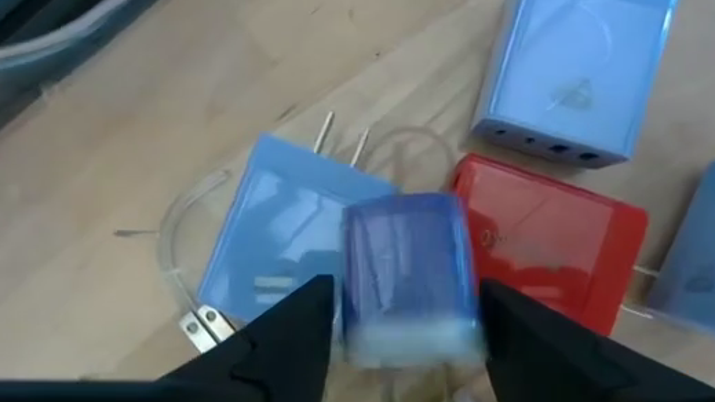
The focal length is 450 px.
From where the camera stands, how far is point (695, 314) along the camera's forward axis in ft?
0.422

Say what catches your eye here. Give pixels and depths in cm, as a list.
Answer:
- red block [551, 241]: 12.8 cm
- small blue block [408, 281]: 9.7 cm

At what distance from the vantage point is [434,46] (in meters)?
0.162

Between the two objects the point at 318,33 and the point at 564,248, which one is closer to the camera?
the point at 564,248

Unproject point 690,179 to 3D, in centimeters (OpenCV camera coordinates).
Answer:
(11.7, -0.7, 15.4)

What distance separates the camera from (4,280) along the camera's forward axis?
16.6cm

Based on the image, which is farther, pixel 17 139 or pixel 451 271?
pixel 17 139

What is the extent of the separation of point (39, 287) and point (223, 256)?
88mm

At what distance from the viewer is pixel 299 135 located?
0.533 ft

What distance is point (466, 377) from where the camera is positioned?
6.01 inches

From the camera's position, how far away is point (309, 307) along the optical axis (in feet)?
0.277

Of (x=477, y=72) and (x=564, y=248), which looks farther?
(x=477, y=72)

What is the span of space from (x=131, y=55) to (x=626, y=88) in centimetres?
16.8

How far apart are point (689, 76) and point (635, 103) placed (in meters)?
0.048

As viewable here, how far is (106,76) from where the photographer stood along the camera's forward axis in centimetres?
16.7

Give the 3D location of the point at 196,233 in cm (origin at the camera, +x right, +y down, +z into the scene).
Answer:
(-5.9, 1.2, 16.3)

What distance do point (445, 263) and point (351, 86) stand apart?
0.087 m

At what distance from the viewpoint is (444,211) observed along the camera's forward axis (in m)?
0.103
